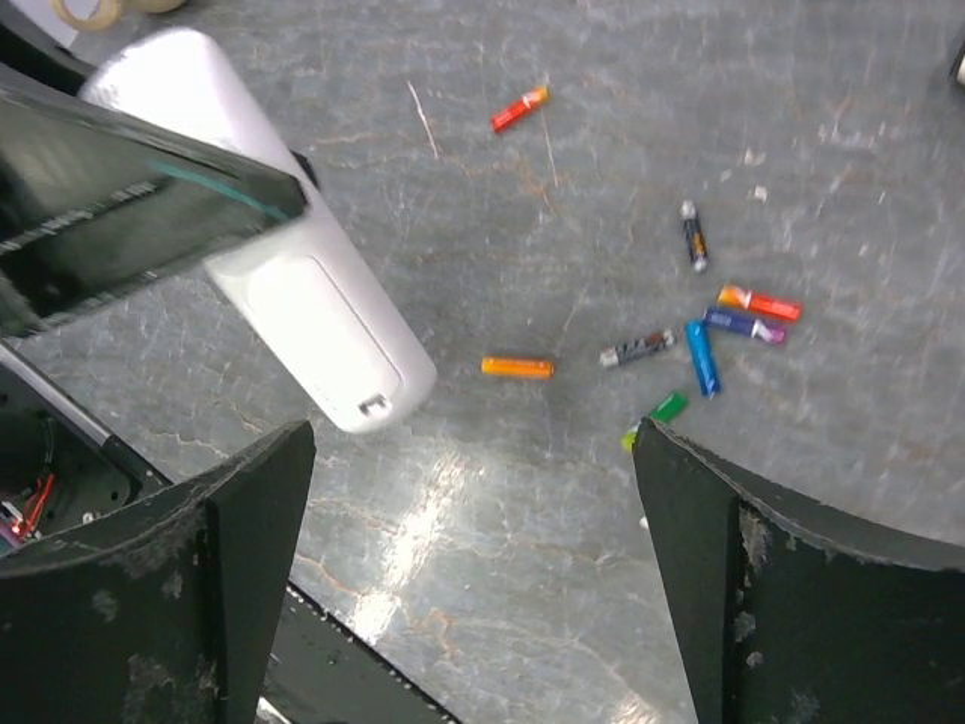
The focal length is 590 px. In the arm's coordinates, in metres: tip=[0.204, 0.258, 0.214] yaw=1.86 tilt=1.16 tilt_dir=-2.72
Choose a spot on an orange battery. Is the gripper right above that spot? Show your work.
Orange battery: pixel (517, 367)
Where the gripper would land: (574, 479)
Gap right in the picture ≈ -0.029 m
Gap up in the picture ≈ 0.067 m
Picture right, in the arm's axes = (cos(yaw), sin(yaw)) = (cos(1.86), sin(1.86)) = (-0.285, 0.958)
Picture up, in the arm's axes = (-sin(yaw), cos(yaw)) = (-0.958, -0.285)
Move = gap right × picture right + gap up × picture up = -0.029 × (-0.285, 0.958) + 0.067 × (-0.958, -0.285) = (-0.056, -0.047) m
Goal = tip + move = (0.204, 0.258) + (-0.056, -0.047) = (0.148, 0.211) m
Length of the move = √((-0.056)² + (-0.047)²) = 0.073 m
Lined up (within 0.02 m)? 0.073 ≥ 0.02, so no
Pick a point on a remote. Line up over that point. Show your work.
Remote: pixel (302, 309)
Where the gripper would land: (574, 479)
Gap right in the picture ≈ -0.063 m
Gap up in the picture ≈ 0.046 m
Picture right, in the arm's axes = (cos(yaw), sin(yaw)) = (cos(1.86), sin(1.86)) = (-0.285, 0.958)
Picture up, in the arm's axes = (-sin(yaw), cos(yaw)) = (-0.958, -0.285)
Move = gap right × picture right + gap up × picture up = -0.063 × (-0.285, 0.958) + 0.046 × (-0.958, -0.285) = (-0.026, -0.073) m
Goal = tip + move = (0.204, 0.258) + (-0.026, -0.073) = (0.178, 0.185) m
Length of the move = √((-0.026)² + (-0.073)²) = 0.077 m
Lined up before moving (within 0.02 m)? 0.077 ≥ 0.02, so no
